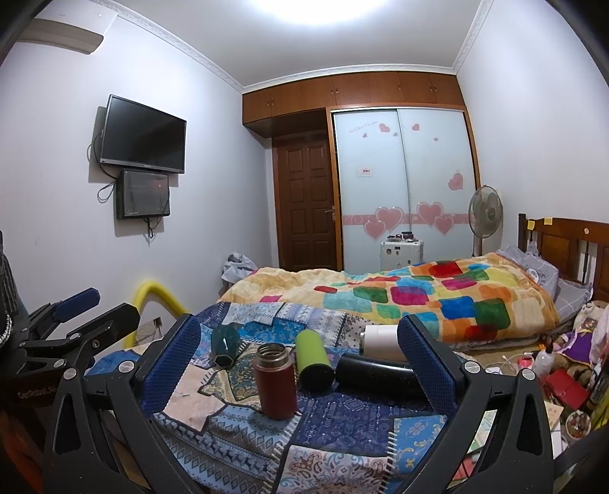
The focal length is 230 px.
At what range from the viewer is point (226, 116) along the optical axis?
2.11m

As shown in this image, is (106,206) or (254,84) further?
(254,84)

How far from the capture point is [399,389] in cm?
31.1

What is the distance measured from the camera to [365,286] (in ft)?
3.17

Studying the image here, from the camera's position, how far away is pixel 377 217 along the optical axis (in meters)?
2.21

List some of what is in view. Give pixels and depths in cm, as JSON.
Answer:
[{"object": "dark red cup", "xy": [275, 380], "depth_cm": 29.3}, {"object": "patchwork cloth", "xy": [343, 429], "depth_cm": 27.0}]

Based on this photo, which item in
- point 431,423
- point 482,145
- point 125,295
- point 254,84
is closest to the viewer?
point 431,423

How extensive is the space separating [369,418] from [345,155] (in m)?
2.31

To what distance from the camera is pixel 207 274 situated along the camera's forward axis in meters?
1.88

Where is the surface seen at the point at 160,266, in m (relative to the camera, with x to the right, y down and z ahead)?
(-0.928, 0.094, 1.398)

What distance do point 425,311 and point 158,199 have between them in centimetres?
156.2

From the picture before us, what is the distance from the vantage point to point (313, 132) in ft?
9.28

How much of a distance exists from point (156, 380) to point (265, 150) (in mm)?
3350

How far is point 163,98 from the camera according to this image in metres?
1.26

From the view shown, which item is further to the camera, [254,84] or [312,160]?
[312,160]

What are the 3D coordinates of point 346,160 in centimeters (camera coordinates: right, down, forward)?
(48.9, -92.4, 221.5)

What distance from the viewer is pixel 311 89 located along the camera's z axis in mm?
2131

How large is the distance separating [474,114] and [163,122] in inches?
107.88
